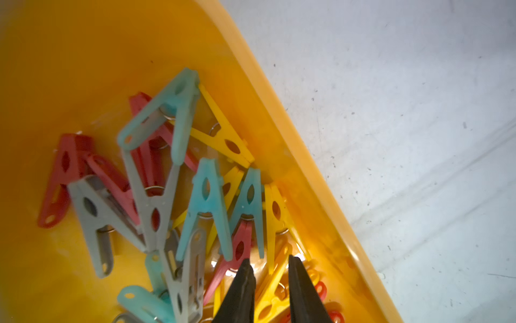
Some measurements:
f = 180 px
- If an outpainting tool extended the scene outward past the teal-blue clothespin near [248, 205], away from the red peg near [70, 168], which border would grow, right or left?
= right
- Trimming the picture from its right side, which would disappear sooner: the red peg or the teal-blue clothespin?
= the teal-blue clothespin
